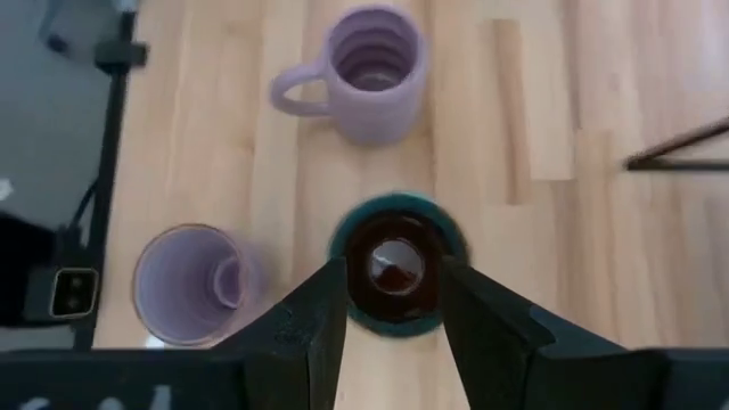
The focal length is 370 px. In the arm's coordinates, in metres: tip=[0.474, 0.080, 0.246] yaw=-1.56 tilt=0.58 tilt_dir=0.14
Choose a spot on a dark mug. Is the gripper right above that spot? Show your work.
Dark mug: pixel (394, 264)
Where the gripper would land: (393, 282)
Error right in the image ≈ 0.000 m
Error up in the image ≈ 0.015 m
Image right, in the arm's axes = (cos(yaw), sin(yaw)) = (cos(-1.56), sin(-1.56)) = (0.011, -1.000)
Image up, in the arm's axes = (-sin(yaw), cos(yaw)) = (1.000, 0.011)
Move = error right × image right + error up × image up = 0.000 × (0.011, -1.000) + 0.015 × (1.000, 0.011) = (0.015, 0.000) m
Target = tip + move = (0.474, 0.080) + (0.015, 0.000) = (0.489, 0.080) m
Distance to move = √(0.015² + 0.000²) = 0.015 m
Lined up (within 0.02 m)? 0.015 < 0.02, so yes
